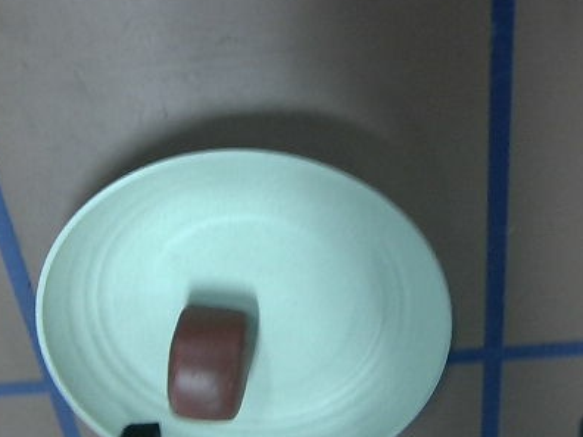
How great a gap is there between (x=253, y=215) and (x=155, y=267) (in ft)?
0.19

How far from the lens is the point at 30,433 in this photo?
1.312ft

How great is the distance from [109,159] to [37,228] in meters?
0.05

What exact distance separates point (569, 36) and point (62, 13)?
0.708 ft

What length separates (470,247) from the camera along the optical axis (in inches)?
13.23

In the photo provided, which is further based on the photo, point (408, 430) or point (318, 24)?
point (408, 430)

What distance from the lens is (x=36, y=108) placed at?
1.006 feet

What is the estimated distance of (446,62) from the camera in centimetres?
29.2

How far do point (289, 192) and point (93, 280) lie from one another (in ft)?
0.36

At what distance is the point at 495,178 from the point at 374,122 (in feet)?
0.21

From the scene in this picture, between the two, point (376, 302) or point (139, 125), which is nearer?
point (139, 125)

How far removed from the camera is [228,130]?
1.016 feet

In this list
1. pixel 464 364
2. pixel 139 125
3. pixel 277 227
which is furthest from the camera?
pixel 464 364

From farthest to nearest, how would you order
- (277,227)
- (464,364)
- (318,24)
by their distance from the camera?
(464,364), (277,227), (318,24)

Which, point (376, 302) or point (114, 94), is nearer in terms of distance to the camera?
point (114, 94)

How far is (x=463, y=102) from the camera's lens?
0.30 meters

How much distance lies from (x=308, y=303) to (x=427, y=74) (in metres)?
0.13

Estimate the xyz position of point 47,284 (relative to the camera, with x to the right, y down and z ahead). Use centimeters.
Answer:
(-11.3, 3.1, 32.3)

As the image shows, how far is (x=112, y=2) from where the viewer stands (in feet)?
0.93

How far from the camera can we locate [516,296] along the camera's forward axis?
349mm

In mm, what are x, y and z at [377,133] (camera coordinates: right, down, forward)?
(39, -39, 309)

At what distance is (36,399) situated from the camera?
0.39 metres

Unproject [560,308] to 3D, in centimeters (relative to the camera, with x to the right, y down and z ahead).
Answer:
(14.0, 4.7, 35.2)
